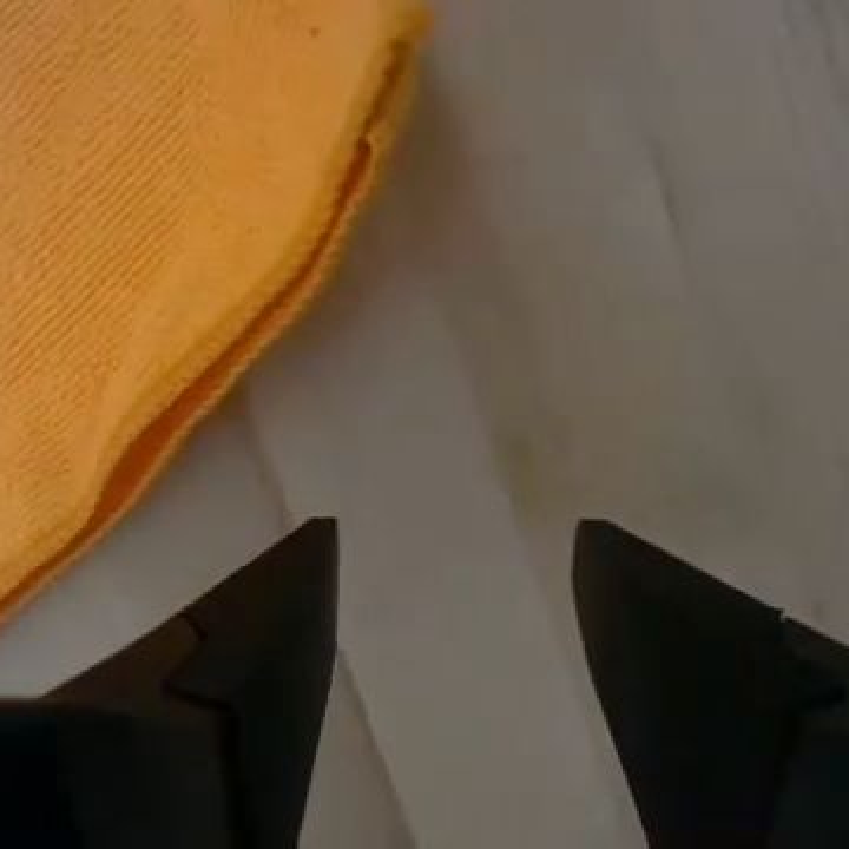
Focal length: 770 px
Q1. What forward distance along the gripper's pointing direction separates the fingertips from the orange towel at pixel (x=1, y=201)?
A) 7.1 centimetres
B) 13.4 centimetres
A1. A

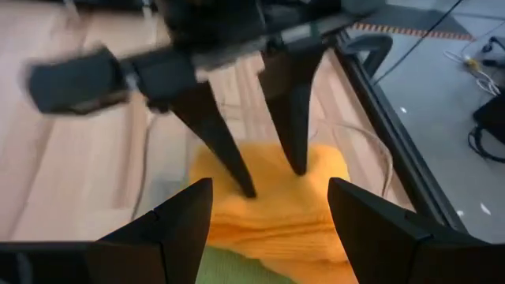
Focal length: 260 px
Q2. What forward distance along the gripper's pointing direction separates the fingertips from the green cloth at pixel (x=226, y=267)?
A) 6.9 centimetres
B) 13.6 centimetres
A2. A

